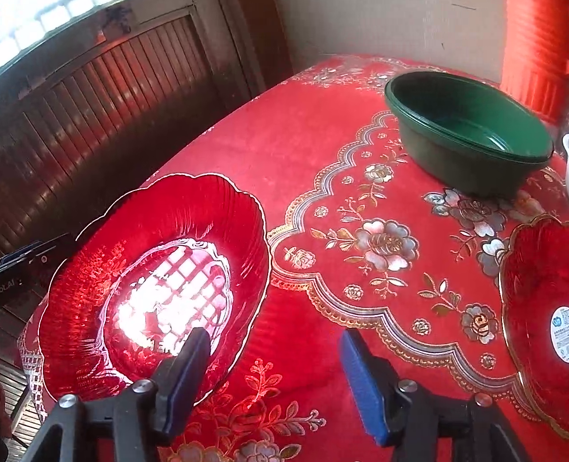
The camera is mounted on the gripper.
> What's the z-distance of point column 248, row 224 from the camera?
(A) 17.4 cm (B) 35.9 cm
A
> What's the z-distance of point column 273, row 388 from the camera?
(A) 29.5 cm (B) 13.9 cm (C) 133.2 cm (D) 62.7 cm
B
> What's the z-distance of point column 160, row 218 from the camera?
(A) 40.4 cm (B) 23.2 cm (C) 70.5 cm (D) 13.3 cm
B
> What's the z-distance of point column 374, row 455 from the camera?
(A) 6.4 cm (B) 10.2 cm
B
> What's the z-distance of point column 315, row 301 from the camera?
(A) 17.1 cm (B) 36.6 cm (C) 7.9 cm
A
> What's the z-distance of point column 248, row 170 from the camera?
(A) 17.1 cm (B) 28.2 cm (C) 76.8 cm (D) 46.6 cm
B
